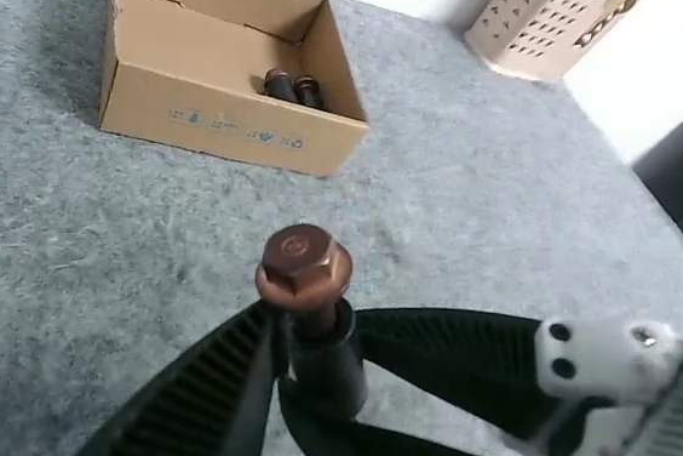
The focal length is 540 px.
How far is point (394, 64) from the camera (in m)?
0.522
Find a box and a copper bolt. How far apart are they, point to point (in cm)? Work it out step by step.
Box: pixel (204, 18), depth ≈ 41.4 cm
Copper bolt: pixel (305, 268), depth ≈ 10.8 cm
Gap across the image ≈ 18.5 cm
Depth gap = 41.4 - 10.8 = 30.6 cm
Straight-line distance = √(gap across the image² + depth gap²) = √(18.5² + 30.6²) = 35.8 cm
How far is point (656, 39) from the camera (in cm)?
82.6
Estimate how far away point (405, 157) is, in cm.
43.6
